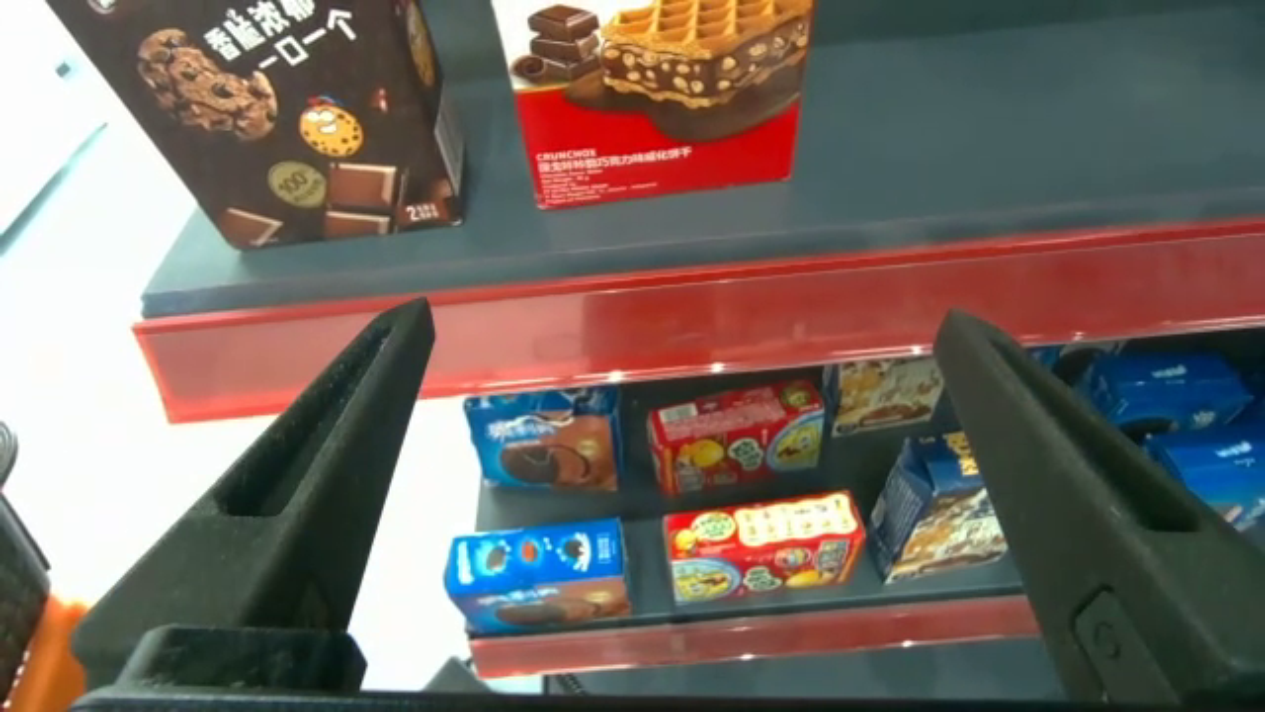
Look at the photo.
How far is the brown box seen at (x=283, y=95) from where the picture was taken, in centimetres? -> 24.4 centimetres
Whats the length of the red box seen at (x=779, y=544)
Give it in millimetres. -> 154 millimetres
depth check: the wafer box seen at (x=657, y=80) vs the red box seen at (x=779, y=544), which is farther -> the red box
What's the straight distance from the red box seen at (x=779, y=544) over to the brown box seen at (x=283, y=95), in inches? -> 17.2 inches
